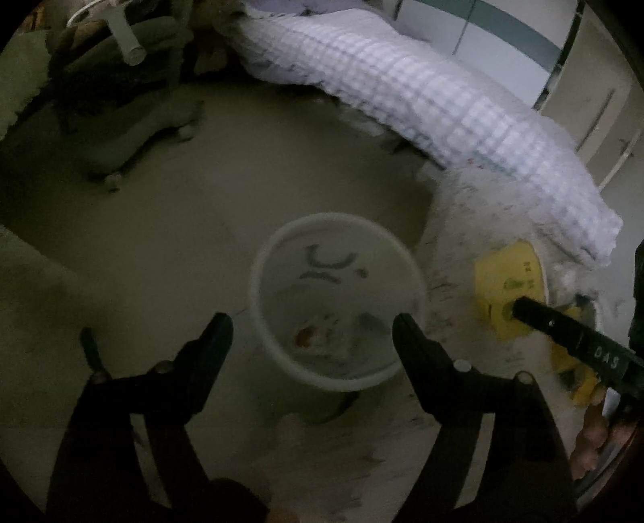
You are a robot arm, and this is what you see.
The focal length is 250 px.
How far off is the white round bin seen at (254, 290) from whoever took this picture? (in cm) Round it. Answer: 21 cm.
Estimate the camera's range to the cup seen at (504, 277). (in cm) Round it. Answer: 16 cm.
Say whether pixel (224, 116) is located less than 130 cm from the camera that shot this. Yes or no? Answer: Yes.
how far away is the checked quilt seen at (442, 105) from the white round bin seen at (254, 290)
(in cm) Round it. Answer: 56 cm.
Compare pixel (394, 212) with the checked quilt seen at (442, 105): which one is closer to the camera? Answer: The checked quilt seen at (442, 105).
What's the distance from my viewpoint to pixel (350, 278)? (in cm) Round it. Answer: 36 cm.
